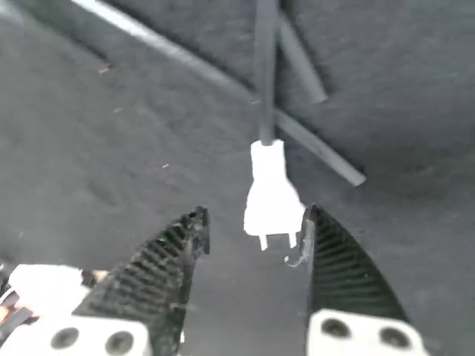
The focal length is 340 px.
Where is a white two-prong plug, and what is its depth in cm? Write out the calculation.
Position in the image: (271, 196)
Edge pixels: (249, 192), (299, 197)
Span in the image = √((299 - 249)² + (197 - 192)²) = 50 px
Physical span ≈ 2.1 cm
Depth = focal length · physical span / span in the image = 340 · 2.1 / 50 = 14.3 cm
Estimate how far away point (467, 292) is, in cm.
15.0
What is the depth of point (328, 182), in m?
0.129
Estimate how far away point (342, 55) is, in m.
0.098
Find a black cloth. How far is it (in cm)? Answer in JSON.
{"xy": [112, 148], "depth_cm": 14.5}
